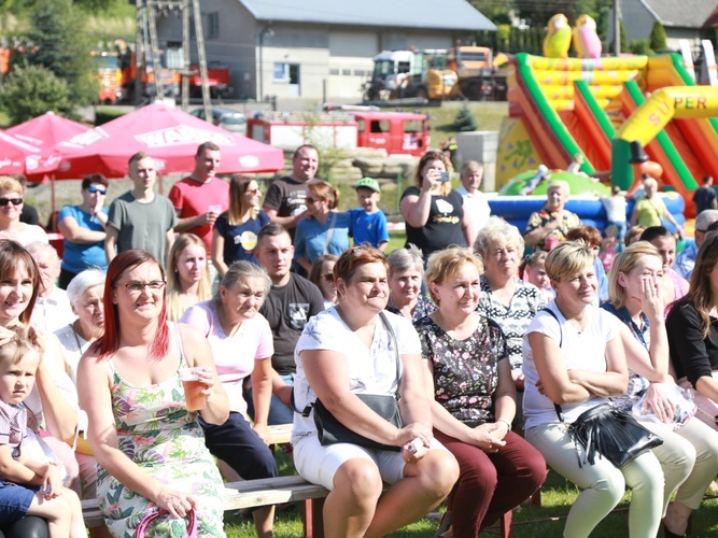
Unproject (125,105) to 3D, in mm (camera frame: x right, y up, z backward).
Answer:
(-9949, 6946, -42129)

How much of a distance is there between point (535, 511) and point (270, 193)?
3.48m

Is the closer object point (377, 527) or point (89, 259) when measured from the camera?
point (377, 527)

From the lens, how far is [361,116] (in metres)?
30.8

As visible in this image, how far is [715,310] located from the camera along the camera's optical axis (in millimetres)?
4919

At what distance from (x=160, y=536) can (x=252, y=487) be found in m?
0.70

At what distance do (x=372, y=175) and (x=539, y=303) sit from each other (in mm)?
21377

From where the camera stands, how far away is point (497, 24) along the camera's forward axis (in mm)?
58922

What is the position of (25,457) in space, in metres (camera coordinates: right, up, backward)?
(-1.18, -0.67, -3.48)

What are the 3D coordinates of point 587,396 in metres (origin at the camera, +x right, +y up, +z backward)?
(1.02, -0.57, -4.45)

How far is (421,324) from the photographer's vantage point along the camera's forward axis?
4530 millimetres

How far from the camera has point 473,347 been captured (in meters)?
4.48

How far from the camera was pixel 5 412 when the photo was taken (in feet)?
11.2

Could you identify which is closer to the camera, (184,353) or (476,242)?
(184,353)

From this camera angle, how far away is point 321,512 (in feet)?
13.7

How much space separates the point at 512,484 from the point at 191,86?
41.5 m

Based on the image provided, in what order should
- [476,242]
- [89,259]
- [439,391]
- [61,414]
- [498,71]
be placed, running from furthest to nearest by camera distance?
[498,71]
[89,259]
[476,242]
[439,391]
[61,414]

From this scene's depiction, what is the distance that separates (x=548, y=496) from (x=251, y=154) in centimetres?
738

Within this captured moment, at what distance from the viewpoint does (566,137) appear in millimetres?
17895

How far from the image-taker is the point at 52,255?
198 inches

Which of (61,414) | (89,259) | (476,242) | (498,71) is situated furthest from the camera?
(498,71)

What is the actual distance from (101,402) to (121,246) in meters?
3.83

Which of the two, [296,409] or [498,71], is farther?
[498,71]
